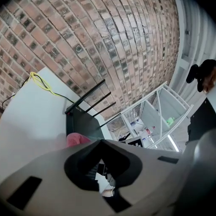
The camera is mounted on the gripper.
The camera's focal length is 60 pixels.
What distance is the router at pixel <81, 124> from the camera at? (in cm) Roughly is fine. Approximately 25 cm.
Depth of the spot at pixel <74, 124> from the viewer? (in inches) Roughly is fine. About 8 in.
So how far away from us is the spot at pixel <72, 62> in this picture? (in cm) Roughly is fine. It's 31 cm away.
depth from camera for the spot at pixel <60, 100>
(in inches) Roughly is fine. Depth: 10 in.
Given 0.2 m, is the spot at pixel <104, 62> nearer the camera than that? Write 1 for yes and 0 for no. 0
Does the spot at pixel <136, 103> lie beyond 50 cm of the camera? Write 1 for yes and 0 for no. 1
